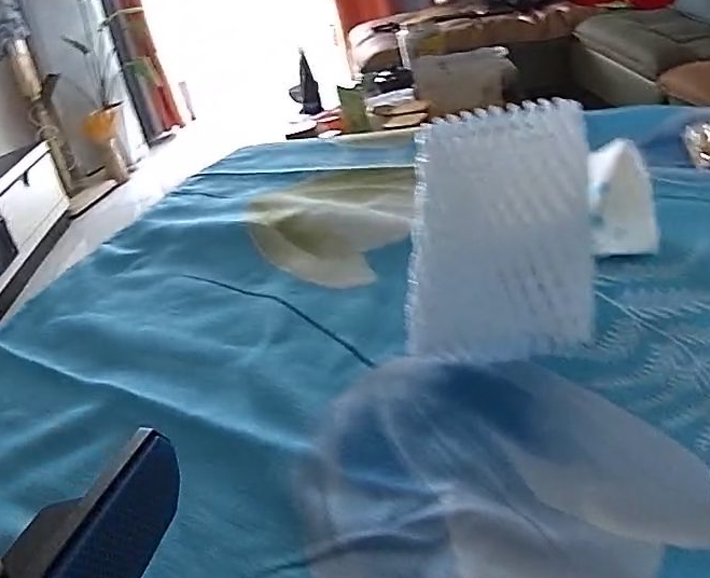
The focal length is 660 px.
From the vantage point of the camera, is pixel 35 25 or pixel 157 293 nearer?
pixel 157 293

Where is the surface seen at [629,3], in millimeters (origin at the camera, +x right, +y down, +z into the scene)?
(1061, -1125, 2273)

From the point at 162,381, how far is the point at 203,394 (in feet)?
0.092

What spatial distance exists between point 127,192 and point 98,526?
11.301 feet

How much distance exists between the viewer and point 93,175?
3476 millimetres

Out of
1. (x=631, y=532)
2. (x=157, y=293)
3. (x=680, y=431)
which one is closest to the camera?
(x=631, y=532)

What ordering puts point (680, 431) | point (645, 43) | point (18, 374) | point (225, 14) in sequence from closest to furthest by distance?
point (680, 431)
point (18, 374)
point (645, 43)
point (225, 14)

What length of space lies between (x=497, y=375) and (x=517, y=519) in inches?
2.73

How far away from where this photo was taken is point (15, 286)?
8.128 ft

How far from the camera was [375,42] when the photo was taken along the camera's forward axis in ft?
8.493

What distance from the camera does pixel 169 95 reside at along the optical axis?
3.820 m

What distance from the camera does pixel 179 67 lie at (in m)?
3.971

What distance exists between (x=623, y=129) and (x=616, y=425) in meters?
0.264

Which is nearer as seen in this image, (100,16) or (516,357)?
(516,357)

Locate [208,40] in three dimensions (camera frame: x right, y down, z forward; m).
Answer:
(-0.958, -1.543, 3.912)

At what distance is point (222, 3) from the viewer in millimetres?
3806

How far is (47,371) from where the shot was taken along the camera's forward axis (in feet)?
1.082

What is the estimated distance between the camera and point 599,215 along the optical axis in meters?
0.264

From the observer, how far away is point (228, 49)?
155.50 inches

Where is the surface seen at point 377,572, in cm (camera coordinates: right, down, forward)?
(0.5, 8.4, 18.5)

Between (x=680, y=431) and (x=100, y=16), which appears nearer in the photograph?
(x=680, y=431)

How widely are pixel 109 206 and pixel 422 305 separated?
3235mm

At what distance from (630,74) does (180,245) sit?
1.819m
